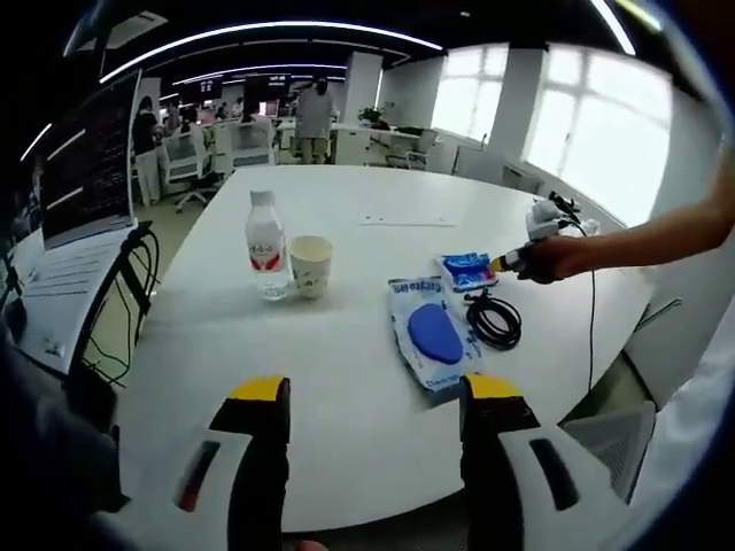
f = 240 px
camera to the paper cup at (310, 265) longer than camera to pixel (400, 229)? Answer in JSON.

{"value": false}

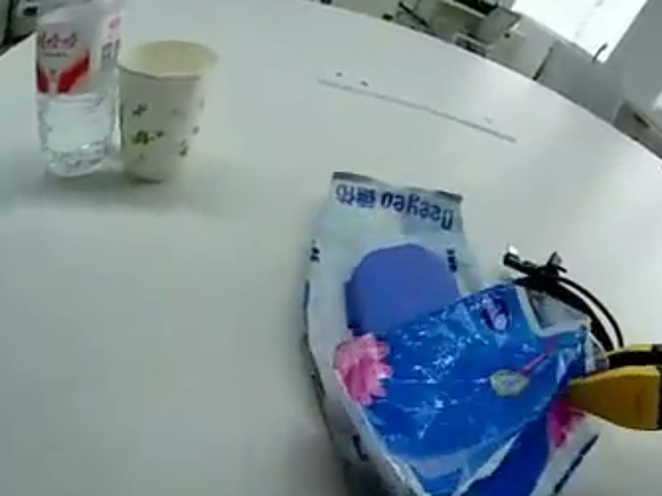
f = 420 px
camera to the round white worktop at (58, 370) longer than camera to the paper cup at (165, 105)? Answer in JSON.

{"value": false}

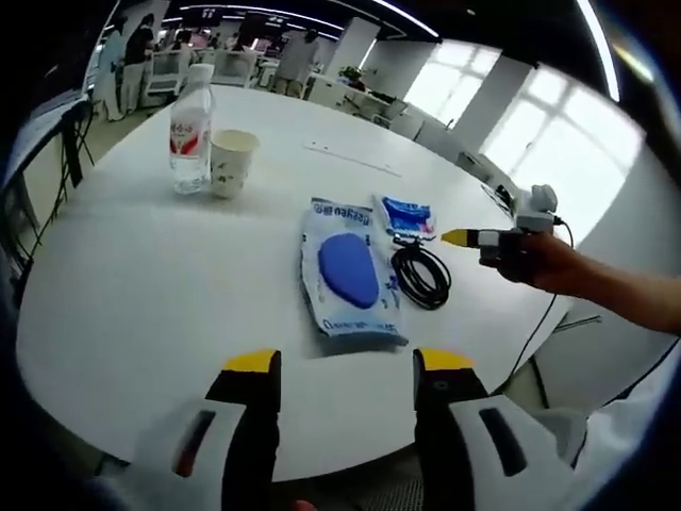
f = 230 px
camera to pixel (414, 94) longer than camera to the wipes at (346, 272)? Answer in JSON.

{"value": true}

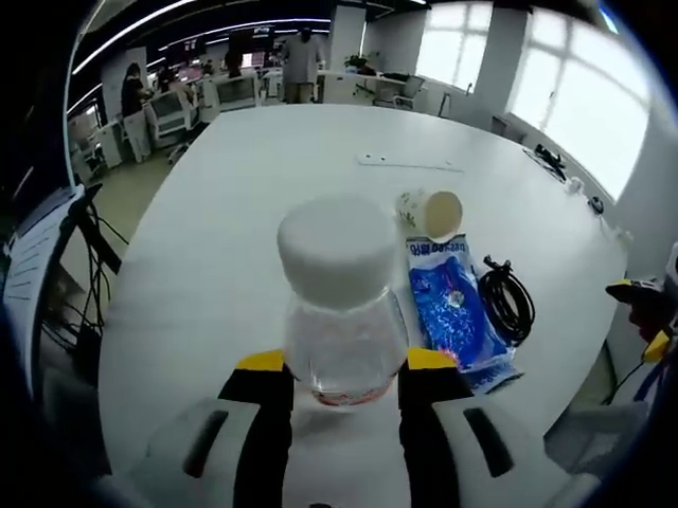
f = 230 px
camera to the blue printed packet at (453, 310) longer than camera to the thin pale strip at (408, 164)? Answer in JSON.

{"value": false}

